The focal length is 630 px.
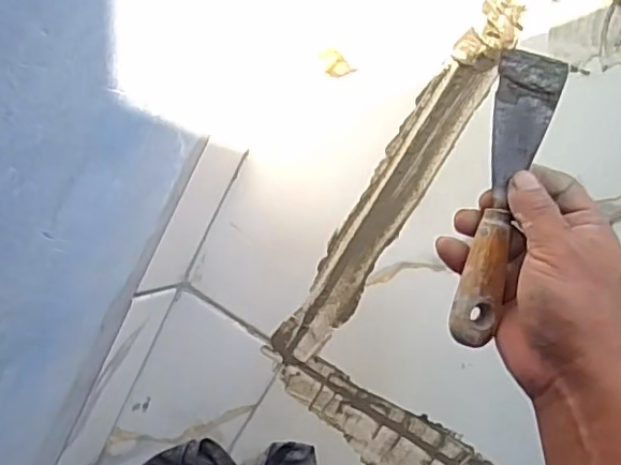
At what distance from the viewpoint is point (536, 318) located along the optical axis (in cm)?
32.8

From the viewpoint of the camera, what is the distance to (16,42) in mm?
236

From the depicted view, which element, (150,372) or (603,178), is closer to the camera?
(603,178)

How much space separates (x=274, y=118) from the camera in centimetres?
54.7

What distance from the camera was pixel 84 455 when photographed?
21.44 inches

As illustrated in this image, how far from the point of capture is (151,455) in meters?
0.580

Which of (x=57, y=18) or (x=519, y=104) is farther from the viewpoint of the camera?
(x=519, y=104)

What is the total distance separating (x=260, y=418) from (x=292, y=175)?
0.218m

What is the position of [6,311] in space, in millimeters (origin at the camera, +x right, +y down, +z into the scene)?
(-154, 40, 321)

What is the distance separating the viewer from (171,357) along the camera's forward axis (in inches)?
22.59

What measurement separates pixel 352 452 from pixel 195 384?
0.502 feet

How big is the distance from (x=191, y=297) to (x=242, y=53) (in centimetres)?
21.9

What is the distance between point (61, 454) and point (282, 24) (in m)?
0.393

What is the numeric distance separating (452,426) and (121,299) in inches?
11.58

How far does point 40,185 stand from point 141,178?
0.097m

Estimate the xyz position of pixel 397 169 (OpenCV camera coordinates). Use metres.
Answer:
(0.074, -0.054, 0.534)

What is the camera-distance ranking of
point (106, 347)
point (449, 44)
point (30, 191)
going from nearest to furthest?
1. point (30, 191)
2. point (106, 347)
3. point (449, 44)

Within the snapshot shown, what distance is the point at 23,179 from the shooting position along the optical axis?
281 mm

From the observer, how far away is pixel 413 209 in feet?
1.751

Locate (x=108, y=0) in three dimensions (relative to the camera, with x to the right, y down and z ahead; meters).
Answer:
(-0.088, -0.101, 0.275)

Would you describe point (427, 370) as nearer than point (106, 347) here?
No

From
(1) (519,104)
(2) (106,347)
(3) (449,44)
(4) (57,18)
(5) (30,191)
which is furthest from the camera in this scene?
(3) (449,44)

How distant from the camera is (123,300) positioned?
0.462 m
